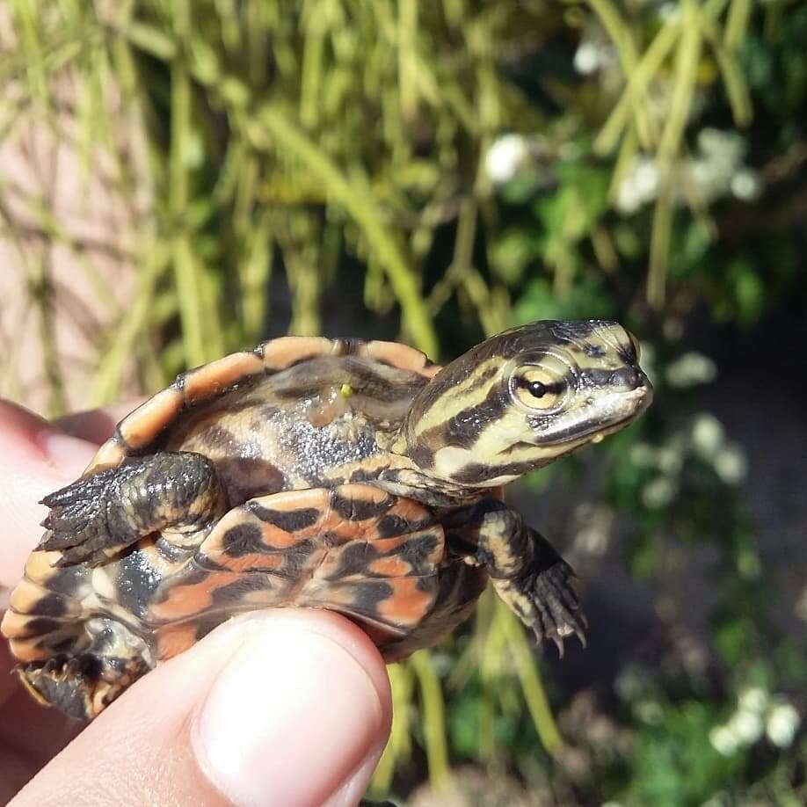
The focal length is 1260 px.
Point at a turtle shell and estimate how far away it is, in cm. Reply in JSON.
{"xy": [235, 376], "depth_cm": 9.3}
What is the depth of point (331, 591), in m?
0.095
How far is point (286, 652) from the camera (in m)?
0.091
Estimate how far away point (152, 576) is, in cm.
9.3
